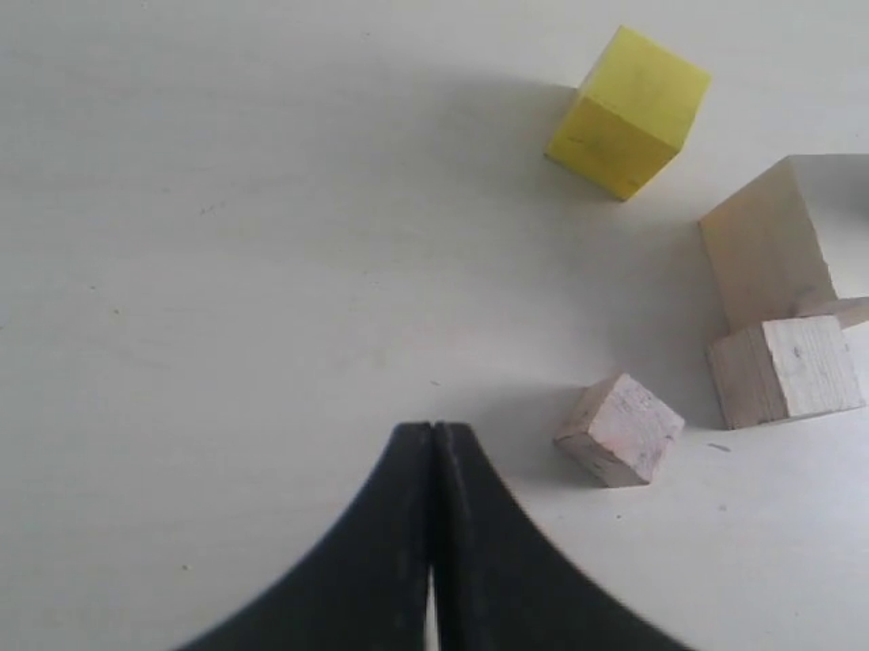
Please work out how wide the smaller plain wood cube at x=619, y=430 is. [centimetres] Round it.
5 cm

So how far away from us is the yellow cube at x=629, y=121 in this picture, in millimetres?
362 mm

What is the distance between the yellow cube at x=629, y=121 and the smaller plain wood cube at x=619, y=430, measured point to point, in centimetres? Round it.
16 cm

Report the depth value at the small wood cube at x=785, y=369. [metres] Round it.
0.34 m

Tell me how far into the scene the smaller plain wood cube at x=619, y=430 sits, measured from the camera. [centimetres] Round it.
32 cm

